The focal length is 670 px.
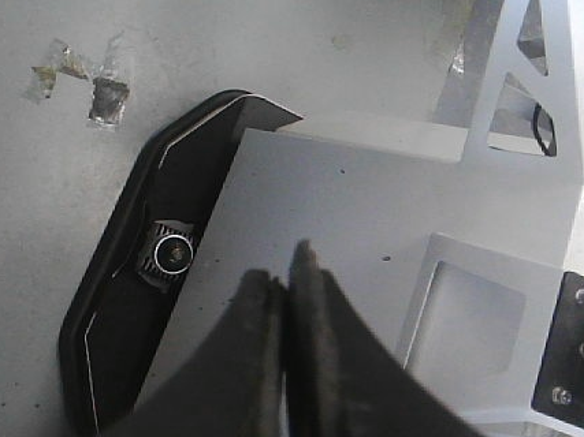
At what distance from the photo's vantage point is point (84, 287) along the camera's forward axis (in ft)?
3.053

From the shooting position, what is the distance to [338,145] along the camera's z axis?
2.399 ft

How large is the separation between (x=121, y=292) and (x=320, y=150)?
33.5 centimetres

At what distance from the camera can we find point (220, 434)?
0.234 feet

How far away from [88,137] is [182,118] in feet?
0.462

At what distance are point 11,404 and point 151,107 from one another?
45.7 cm

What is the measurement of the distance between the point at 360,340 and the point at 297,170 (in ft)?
2.217

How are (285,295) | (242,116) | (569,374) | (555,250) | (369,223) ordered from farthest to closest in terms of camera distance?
(242,116) → (369,223) → (555,250) → (569,374) → (285,295)

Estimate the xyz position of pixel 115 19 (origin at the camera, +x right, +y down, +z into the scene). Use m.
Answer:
(-0.265, -0.299, 0.990)

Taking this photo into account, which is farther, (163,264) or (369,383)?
(163,264)

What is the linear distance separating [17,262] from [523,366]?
2.497 feet

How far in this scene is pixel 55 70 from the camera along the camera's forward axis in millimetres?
953

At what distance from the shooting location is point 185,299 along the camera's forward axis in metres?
0.833

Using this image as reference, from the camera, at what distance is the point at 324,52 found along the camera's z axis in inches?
45.25

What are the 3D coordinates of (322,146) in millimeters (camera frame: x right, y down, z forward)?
(34, -81, 753)

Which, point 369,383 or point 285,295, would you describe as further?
point 285,295

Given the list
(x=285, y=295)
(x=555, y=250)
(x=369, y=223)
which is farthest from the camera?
(x=369, y=223)

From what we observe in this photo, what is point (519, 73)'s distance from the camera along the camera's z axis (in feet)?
1.548

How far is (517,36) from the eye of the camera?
0.453 m

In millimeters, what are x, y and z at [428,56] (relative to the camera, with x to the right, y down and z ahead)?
(257, -304, 1243)

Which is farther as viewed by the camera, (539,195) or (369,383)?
(539,195)

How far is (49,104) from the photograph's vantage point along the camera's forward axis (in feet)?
3.119

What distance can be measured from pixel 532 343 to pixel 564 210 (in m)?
0.177
